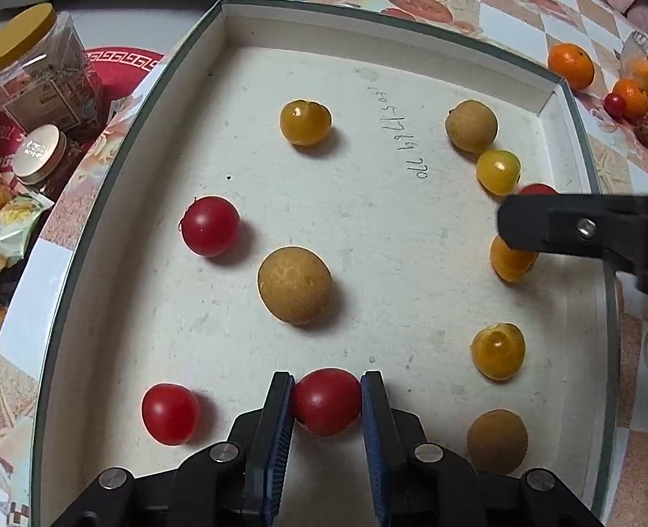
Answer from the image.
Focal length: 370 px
How far is it from the shallow white tray seen at [552, 86] over to the glossy red cherry tomato seen at [326, 401]? [mm]
217 mm.
Between point [120, 94] and the tan fruit seen at [295, 284], how far is it? [mm]
481 mm.
Is point [120, 94] out past 200 mm from the camera?
Yes.
camera to the glossy red cherry tomato seen at [326, 401] distance pls
[mm]
106 mm.
